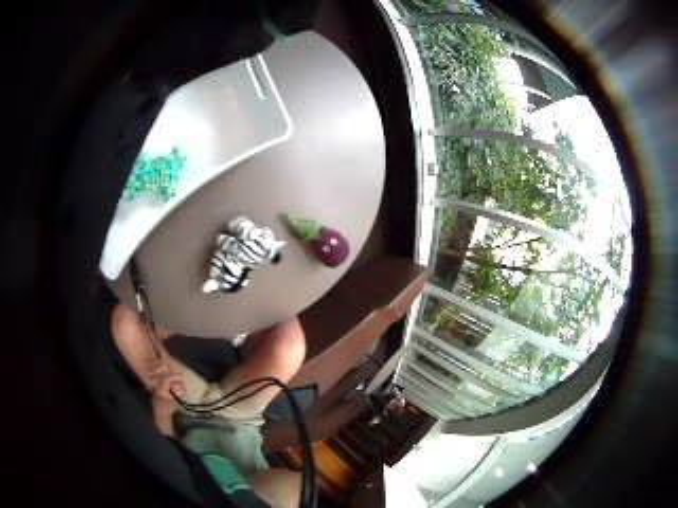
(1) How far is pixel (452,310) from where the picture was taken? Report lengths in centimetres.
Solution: 186.3
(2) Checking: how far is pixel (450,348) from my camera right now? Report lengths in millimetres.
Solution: 2038
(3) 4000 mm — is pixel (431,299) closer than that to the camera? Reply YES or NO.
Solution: YES
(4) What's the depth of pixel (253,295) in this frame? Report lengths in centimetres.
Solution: 37.1
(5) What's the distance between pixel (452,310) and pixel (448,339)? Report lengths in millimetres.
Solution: 745
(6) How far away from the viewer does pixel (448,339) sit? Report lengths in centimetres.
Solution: 210.3
